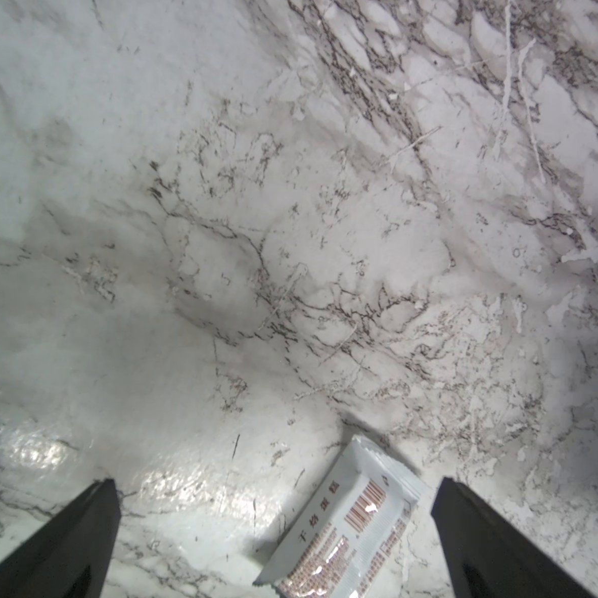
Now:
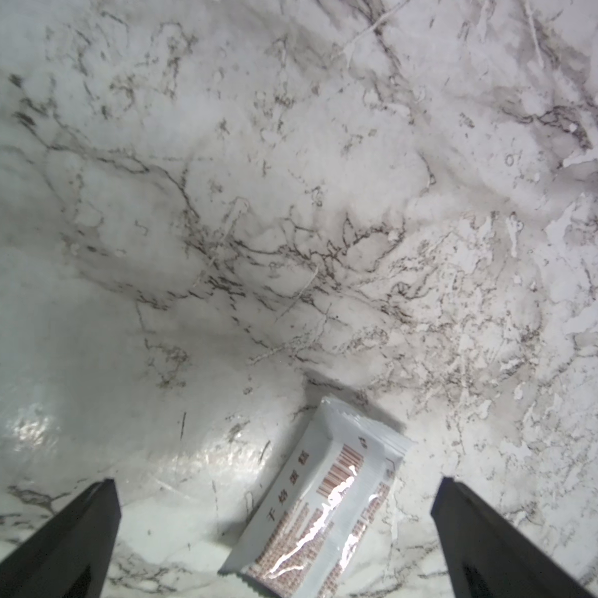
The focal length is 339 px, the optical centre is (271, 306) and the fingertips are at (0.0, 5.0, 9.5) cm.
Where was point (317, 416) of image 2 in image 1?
[347, 452]
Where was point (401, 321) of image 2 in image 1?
[421, 377]
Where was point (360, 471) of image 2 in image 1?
[382, 507]
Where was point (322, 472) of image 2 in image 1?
[349, 501]
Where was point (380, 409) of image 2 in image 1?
[399, 453]
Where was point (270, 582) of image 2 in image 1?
out of view
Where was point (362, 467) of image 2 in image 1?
[383, 502]
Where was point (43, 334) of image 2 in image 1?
[141, 355]
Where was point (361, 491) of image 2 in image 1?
[382, 525]
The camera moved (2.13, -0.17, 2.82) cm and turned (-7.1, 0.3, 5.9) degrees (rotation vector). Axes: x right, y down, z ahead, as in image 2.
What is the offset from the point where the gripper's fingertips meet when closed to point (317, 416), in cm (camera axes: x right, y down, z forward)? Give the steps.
Same point in image 1: (347, 452)
Lens distortion: small
With the camera's turn undone = (347, 452) rotated by (7.1, -0.3, -5.9) degrees = (354, 396)
Disparity in x = 354 - 317 = 37 px
Pixels from centre = 354 - 271 = 83 px
Depth = (focal length * move right - pixels from centre * move ahead) / disparity = (339 * 2.13 - 83 * 2.82) / 37 = (722.07 - 234.06) / 37 = 488.01 / 37 = 13.2 cm
Right of the camera ≈ 1.8 cm
Down from the camera ≈ 4.0 cm
From the fingertips = (right, down, depth) - fingertips = (1.8, 4.0, 13.2) - (0.0, 5.0, 9.5) = (1.8, -1.0, 3.7) cm
Would the fingertips close on that exact spot? no
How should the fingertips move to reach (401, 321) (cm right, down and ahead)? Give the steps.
Same point in image 1: (421, 377)
Lens distortion: small
With the camera's turn undone = (421, 377) rotated by (7.1, -0.3, -5.9) degrees = (421, 319)
Disparity in x = 421 - 401 = 20 px
Pixels from centre = 421 - 271 = 150 px
Depth = (focal length * move right - pixels from centre * move ahead) / disparity = (339 * 2.13 - 150 * 2.82) / 20 = (722.07 - 423) / 20 = 299.07 / 20 = 15.0 cm
Right of the camera = (x - centre x) * depth / focal length = (401 - 271) * 15.0 / 339 = 5.8 cm
Down from the camera = (y - centre y) * depth / focal length = (321 - 306) * 15.0 / 339 = 0.7 cm
From the fingertips = (right, down, depth) - fingertips = (5.8, 0.7, 15.0) - (0.0, 5.0, 9.5) = (5.8, -4.3, 5.5) cm
Would the fingertips close on that exact spot? no
